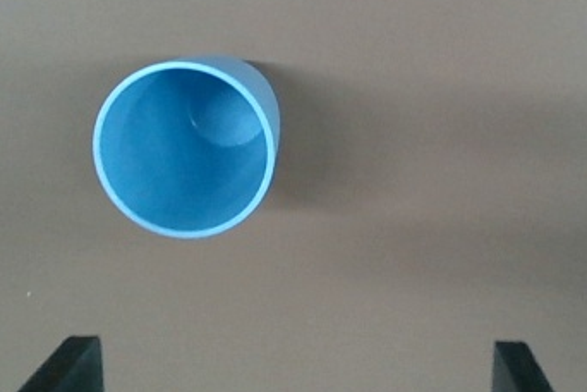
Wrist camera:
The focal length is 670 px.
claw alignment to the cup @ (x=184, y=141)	Left by 3.1 in, up by 0.8 in.
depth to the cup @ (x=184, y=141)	14.7 in.
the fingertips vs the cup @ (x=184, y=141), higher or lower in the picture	Lower.
